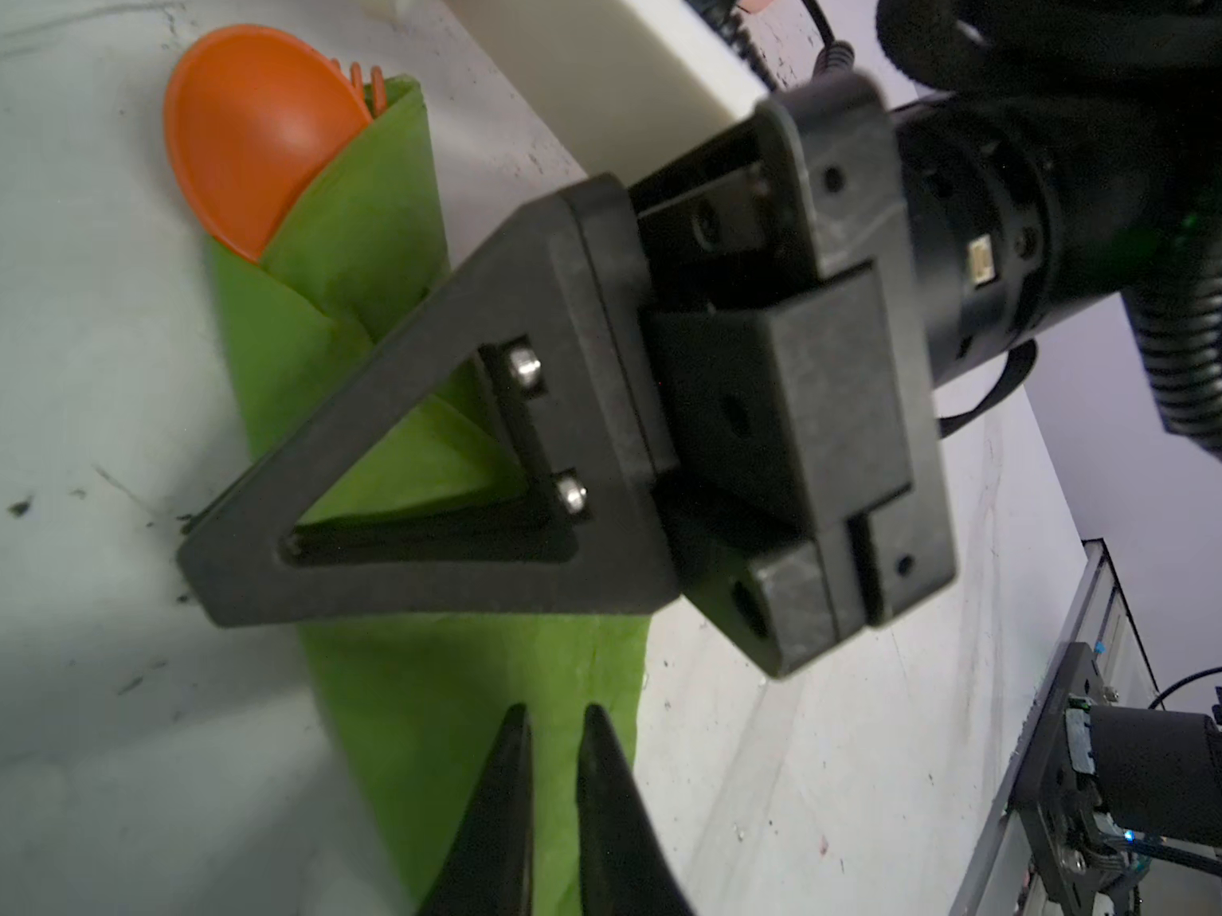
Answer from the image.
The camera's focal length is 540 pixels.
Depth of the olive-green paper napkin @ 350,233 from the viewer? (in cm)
Roughly 11.1 centimeters from the viewpoint.
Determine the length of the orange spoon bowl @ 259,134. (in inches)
Probably 1.5 inches.
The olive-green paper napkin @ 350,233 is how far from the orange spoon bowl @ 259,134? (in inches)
My estimate is 1.0 inches.
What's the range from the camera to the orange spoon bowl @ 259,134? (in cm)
Estimated at 10.8 centimeters.
